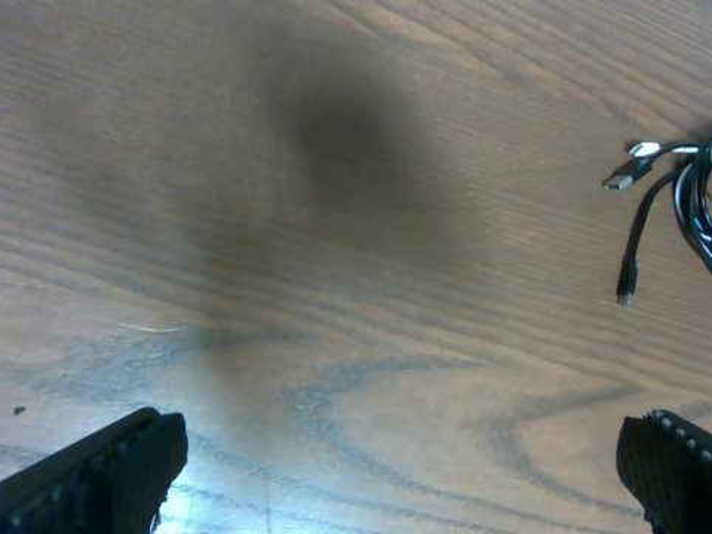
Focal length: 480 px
So how far away from us is the point at (454, 131) in this picture (inches)? Format: JSON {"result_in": 11.4}
So how far away from us is the point at (82, 232) in this picture (inches)? Format: JSON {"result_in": 9.5}
So how far away from us is the point at (303, 71) in this picture (inches)? Format: JSON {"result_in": 10.8}
So how far away from us is the point at (417, 490) in this picture (inches)? Format: JSON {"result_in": 10.0}
So how far away from us is the point at (192, 107) in this picture (inches)? Format: JSON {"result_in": 10.2}
So how far away from us is the point at (620, 28) in this picture (inches)? Format: JSON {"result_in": 13.0}
How far is the point at (306, 287) from where the picture was taken (inches)? Format: JSON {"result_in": 10.1}
Checking: how far is the point at (417, 490) from the point at (82, 232) (inches)? Format: JSON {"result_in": 8.3}
